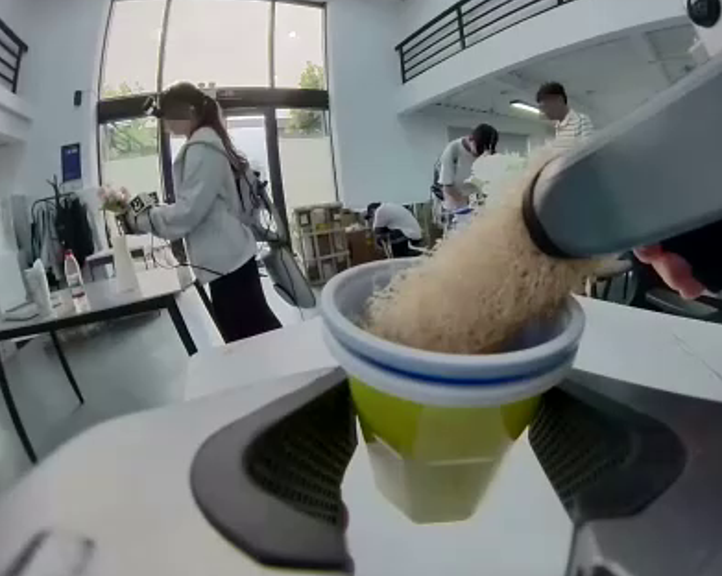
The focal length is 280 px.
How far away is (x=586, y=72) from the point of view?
2273 millimetres

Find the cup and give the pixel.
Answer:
[444, 394]

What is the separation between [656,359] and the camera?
25.2cm

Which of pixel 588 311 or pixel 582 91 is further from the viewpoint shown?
pixel 582 91

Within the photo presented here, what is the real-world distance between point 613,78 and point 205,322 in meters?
6.140

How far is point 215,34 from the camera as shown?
10.319ft

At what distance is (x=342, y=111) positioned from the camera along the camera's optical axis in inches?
160.04

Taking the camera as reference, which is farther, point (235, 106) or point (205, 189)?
point (235, 106)

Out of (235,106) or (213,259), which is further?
(235,106)

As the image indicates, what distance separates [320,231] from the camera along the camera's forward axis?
323.8cm

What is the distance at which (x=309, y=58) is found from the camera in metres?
3.798

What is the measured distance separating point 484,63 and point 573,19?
126.0cm

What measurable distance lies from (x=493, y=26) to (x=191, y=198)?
3959 mm

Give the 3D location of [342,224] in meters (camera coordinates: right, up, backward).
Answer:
(-0.234, 0.746, -3.306)

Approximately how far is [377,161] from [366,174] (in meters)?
0.320

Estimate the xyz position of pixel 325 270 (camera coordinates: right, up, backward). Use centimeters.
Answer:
(-41.6, 20.2, -337.6)

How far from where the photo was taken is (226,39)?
10.631ft

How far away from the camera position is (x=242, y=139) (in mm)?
3893
